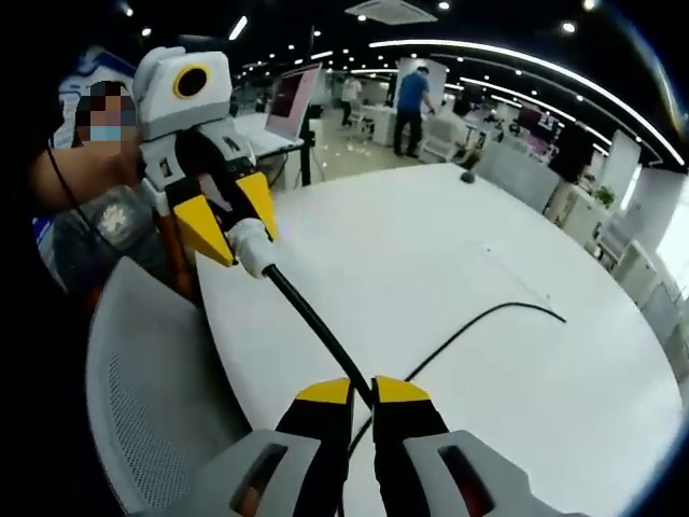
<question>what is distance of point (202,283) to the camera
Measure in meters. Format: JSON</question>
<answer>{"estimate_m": 0.364}</answer>
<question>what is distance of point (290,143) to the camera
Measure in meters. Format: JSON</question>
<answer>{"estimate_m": 0.533}</answer>
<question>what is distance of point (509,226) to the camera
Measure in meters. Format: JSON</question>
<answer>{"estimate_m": 0.612}</answer>
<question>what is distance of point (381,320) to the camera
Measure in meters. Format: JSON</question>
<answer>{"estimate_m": 0.343}</answer>
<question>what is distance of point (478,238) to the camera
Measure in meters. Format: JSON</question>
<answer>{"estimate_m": 0.537}</answer>
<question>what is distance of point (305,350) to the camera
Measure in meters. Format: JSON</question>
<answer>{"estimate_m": 0.298}</answer>
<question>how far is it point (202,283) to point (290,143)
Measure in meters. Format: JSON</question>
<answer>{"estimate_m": 0.418}</answer>
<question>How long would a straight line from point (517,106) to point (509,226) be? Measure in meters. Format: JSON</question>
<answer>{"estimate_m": 6.020}</answer>
